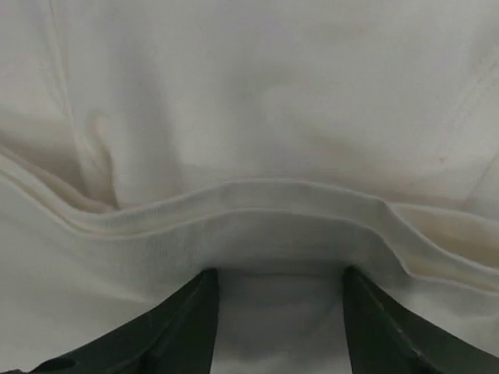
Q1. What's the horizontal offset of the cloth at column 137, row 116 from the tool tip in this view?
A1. The TCP must translate sideways to align with the cloth, by 3.9cm left.

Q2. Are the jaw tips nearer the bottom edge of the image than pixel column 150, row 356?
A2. No.

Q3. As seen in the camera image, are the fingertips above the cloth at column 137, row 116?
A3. No.

